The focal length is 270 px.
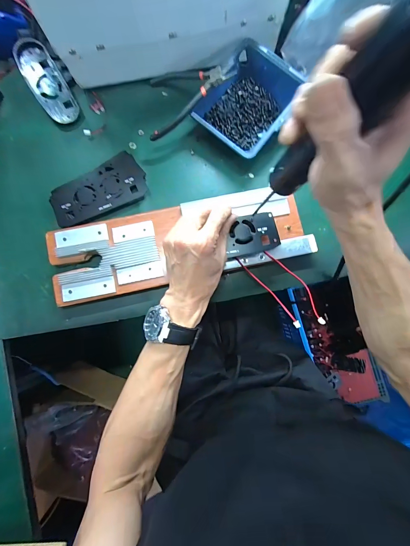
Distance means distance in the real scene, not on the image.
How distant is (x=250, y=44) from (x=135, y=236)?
325 millimetres

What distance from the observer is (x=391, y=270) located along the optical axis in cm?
25.4

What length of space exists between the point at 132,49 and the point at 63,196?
9.07 inches

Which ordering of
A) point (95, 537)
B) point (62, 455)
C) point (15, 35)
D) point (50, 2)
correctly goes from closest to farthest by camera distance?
point (95, 537) → point (50, 2) → point (15, 35) → point (62, 455)

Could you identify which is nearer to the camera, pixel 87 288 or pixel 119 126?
pixel 87 288

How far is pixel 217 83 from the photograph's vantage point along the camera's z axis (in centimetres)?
38.8

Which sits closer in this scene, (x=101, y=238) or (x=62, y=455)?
(x=101, y=238)

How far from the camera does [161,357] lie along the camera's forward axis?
34.6 cm

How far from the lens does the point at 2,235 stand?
427 millimetres

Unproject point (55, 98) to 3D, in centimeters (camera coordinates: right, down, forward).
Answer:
(-23.4, -27.4, 43.0)

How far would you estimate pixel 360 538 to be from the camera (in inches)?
6.66

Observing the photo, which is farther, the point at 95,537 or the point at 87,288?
the point at 87,288

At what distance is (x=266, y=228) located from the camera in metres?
0.391

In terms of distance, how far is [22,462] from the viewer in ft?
1.302

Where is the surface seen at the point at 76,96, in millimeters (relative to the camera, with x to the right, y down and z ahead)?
(-206, -282, 439)

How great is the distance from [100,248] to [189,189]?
16.7 cm

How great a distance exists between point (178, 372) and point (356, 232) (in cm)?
25.9

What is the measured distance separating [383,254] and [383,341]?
0.383 feet

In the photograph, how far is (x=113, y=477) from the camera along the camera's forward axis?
31.3 cm

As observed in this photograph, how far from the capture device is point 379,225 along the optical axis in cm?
23.4

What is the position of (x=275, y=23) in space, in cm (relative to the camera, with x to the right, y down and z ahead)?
(9.8, -35.0, 38.4)

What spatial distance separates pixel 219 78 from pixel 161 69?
94mm

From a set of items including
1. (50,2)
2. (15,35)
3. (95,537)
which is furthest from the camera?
(15,35)
